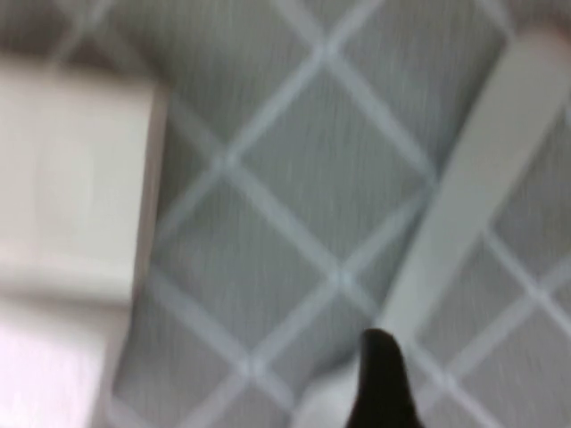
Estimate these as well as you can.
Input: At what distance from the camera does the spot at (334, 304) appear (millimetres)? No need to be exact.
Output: Along the camera's viewing axis, the spot at (334, 304) is 180mm out.
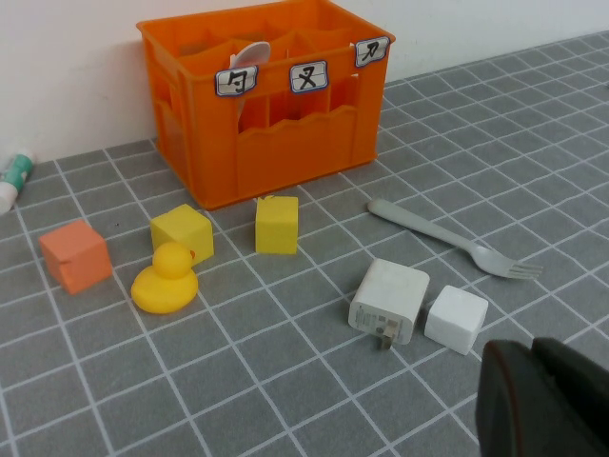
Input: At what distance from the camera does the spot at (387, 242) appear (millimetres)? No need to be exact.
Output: Along the camera's viewing axis, the spot at (387, 242) is 507mm out.
